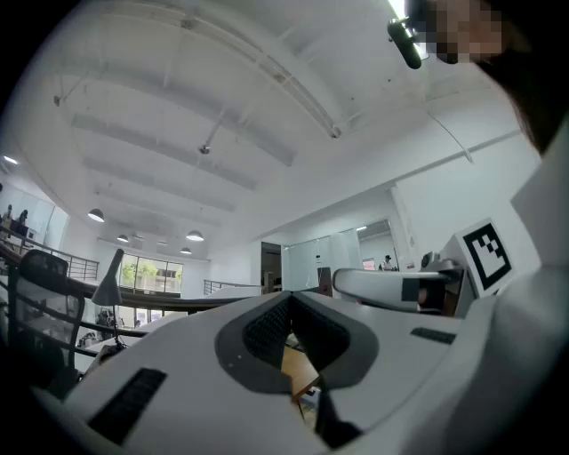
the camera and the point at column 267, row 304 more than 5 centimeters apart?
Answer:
Yes
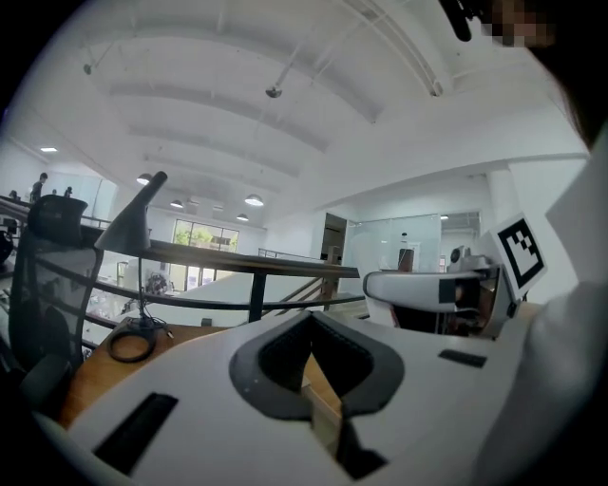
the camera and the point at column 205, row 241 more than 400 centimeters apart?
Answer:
Yes
